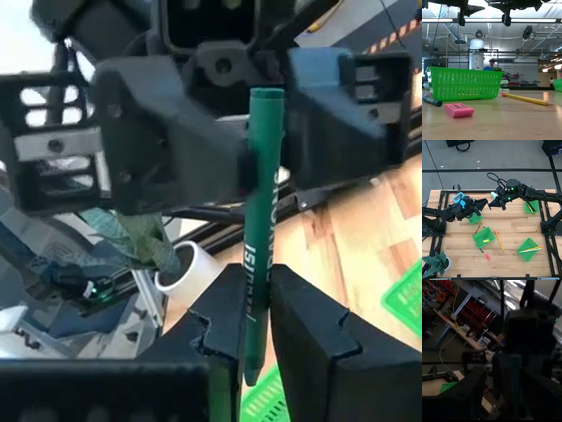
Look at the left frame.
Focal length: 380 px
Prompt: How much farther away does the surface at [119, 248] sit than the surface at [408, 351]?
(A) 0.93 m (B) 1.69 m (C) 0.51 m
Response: (C) 0.51 m

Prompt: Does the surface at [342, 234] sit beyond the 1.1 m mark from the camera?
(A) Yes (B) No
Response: (B) No

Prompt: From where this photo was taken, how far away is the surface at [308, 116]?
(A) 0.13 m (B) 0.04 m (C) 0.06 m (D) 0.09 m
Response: (A) 0.13 m

